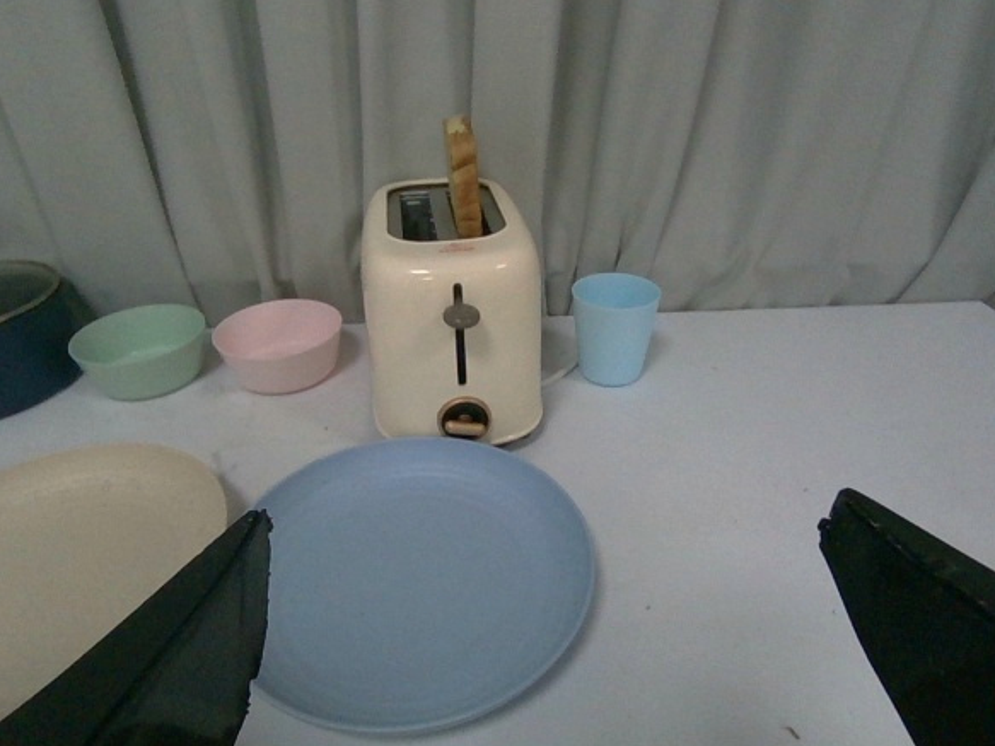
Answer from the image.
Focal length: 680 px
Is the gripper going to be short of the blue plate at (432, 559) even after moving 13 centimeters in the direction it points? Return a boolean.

True

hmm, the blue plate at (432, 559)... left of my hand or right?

Left.

